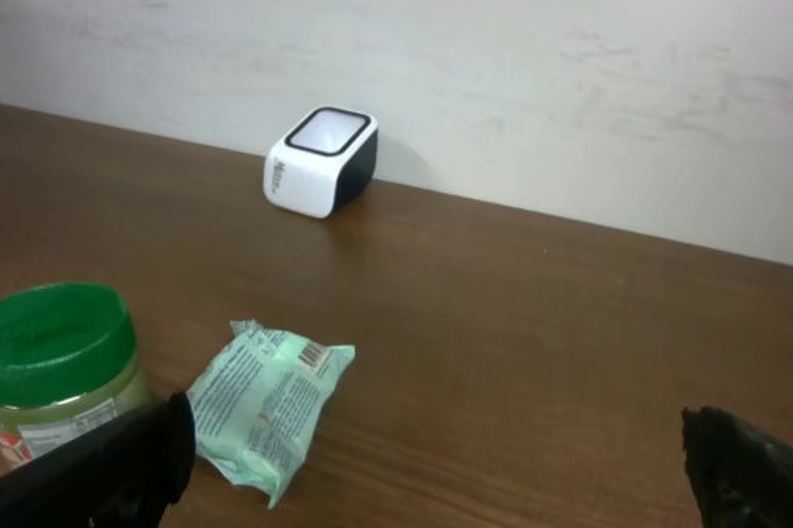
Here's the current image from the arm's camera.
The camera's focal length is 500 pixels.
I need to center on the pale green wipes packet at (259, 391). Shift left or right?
Left
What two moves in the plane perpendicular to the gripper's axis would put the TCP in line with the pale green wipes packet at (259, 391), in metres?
Left 0.093 metres, down 0.113 metres
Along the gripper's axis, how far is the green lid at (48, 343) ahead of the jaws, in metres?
Roughly 0.099 metres
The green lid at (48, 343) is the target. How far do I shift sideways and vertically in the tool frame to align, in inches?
Left 6.3 inches, down 2.0 inches
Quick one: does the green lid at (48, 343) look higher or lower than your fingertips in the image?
Higher
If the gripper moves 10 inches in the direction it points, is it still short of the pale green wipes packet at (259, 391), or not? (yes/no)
No
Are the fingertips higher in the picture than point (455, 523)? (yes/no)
Yes
